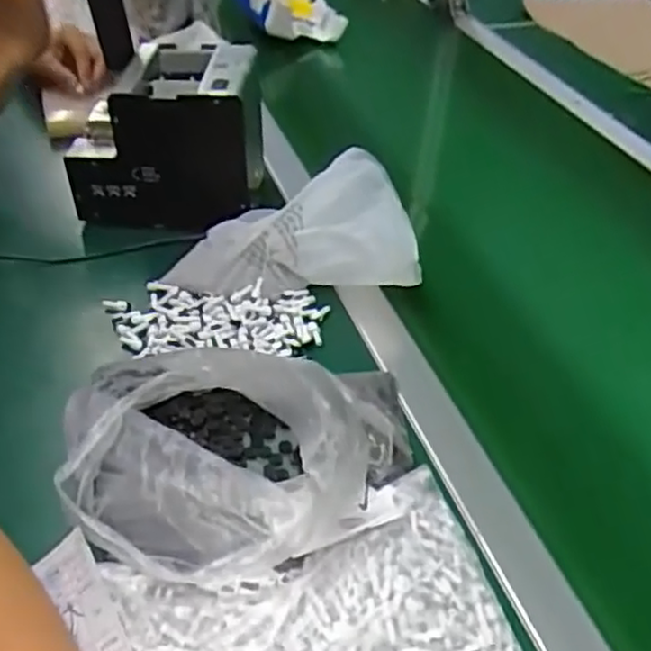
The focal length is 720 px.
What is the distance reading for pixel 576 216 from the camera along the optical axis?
40.06 inches

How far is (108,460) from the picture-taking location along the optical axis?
0.492 meters

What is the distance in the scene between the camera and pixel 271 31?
46.59 inches

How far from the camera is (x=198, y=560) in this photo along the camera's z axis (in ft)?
1.384

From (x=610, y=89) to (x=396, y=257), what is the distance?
644 millimetres

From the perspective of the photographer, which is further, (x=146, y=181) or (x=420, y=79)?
(x=420, y=79)

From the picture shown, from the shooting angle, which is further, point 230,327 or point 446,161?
point 446,161

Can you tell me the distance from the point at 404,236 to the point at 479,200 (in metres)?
0.535

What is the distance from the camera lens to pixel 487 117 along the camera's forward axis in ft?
3.518

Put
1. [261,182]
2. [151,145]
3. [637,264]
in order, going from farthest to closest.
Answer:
[637,264], [261,182], [151,145]

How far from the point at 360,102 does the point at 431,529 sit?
0.898 m

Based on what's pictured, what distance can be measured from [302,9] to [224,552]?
1.066m

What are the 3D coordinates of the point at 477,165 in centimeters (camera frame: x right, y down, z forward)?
(22.9, -24.2, 110.1)

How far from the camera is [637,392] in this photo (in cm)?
107.6

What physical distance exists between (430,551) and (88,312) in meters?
0.375

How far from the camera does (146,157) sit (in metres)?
0.705

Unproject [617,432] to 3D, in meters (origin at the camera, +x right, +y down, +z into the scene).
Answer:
(0.445, 0.164, 1.115)

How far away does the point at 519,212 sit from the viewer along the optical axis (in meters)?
1.077

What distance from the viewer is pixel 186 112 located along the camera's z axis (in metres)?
0.670

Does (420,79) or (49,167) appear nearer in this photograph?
(49,167)

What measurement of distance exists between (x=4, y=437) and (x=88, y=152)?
0.314m

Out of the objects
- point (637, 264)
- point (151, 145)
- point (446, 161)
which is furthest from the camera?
point (446, 161)

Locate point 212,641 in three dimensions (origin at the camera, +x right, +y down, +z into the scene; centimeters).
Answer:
(-6.3, 17.6, 39.7)
